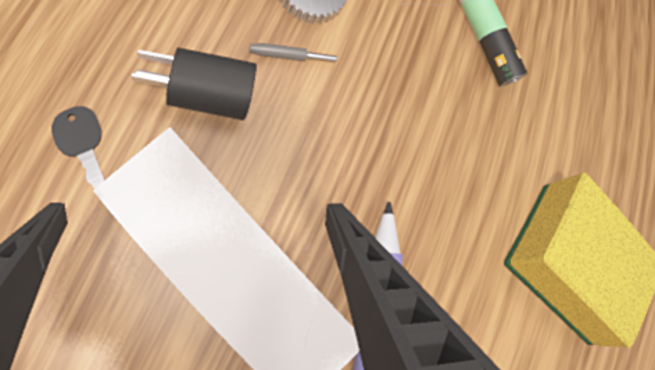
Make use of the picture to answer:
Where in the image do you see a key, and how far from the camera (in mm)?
[79, 139], 235 mm

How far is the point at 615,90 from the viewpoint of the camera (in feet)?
1.163

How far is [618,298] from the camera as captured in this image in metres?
0.271

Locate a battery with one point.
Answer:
(490, 31)

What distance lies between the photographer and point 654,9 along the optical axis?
396 mm

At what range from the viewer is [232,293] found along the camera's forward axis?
0.207 metres

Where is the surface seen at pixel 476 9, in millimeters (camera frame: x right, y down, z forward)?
(97, -107, 305)

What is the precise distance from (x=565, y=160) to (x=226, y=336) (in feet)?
0.807

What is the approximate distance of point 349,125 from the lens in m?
0.282

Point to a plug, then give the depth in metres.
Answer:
(203, 82), 0.235 metres

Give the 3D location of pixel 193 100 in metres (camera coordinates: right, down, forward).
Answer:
(-0.063, -0.040, 0.238)

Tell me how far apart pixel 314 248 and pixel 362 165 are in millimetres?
52

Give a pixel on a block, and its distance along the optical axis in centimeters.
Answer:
[229,269], 20.8 centimeters

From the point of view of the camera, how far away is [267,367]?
0.675 feet

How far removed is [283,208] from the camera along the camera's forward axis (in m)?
0.263

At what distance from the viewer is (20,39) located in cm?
23.5
